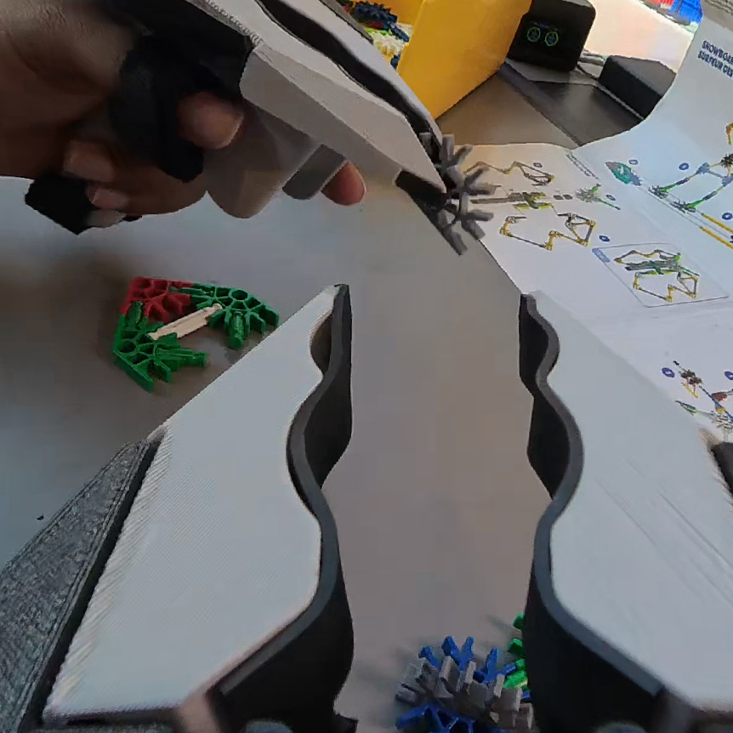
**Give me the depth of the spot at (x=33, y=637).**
2.9 in

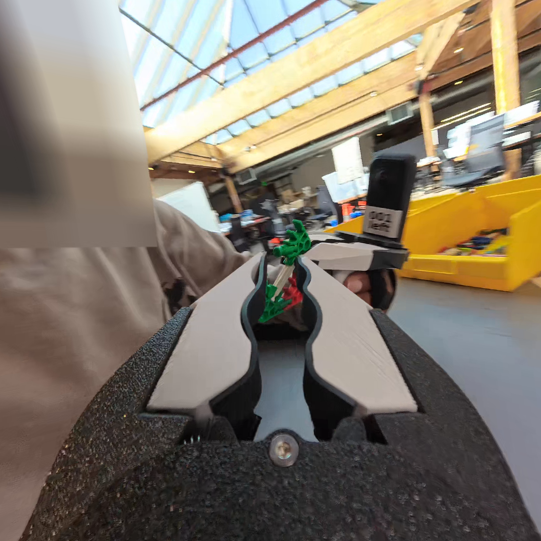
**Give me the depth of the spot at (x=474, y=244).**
19.4 in

